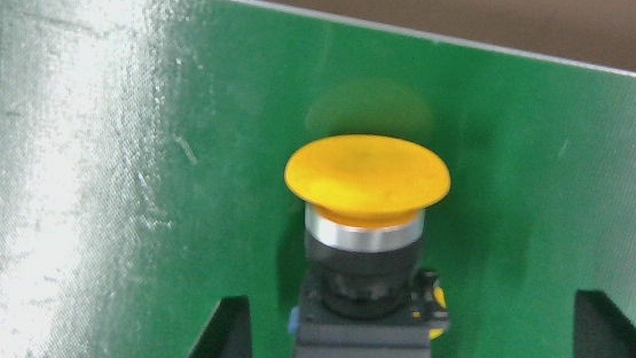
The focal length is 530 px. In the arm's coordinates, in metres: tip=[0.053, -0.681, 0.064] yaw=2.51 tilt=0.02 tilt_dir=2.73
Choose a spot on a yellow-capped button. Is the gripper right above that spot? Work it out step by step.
Yellow-capped button: pixel (373, 181)
Spot straight below the gripper: (408, 304)
Error right in the image: about -0.010 m
Error up in the image: about 0.045 m
Image right, in the arm's axes = (cos(yaw), sin(yaw)) = (cos(2.51), sin(2.51)) = (-0.807, 0.590)
Image up, in the arm's axes = (-sin(yaw), cos(yaw)) = (-0.590, -0.807)
Move = error right * image right + error up * image up = -0.010 * (-0.807, 0.590) + 0.045 * (-0.590, -0.807) = (-0.018, -0.042) m
Target = tip + move = (0.053, -0.681) + (-0.018, -0.042) = (0.035, -0.723) m
Length of the move = sqrt((-0.018)^2 + (-0.042)^2) = 0.046 m
Lined up (within 0.02 m)? 0.046 >= 0.02, so no
